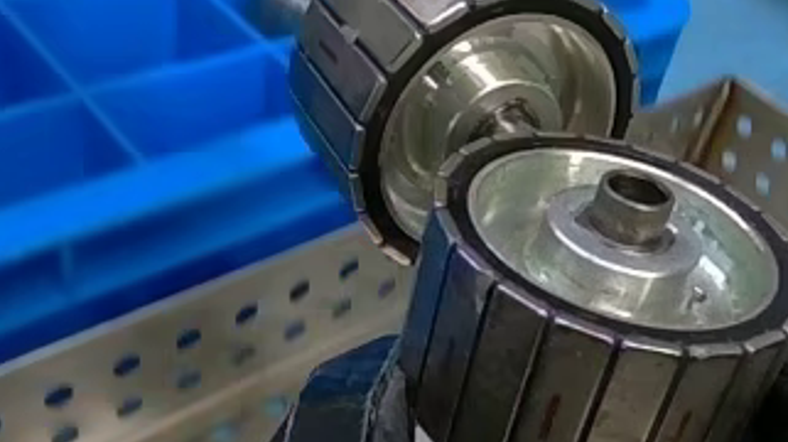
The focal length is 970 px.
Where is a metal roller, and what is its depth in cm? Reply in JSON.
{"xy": [597, 325], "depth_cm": 7.7}
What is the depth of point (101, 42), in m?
0.291
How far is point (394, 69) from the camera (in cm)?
10.5
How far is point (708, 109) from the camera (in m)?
0.325
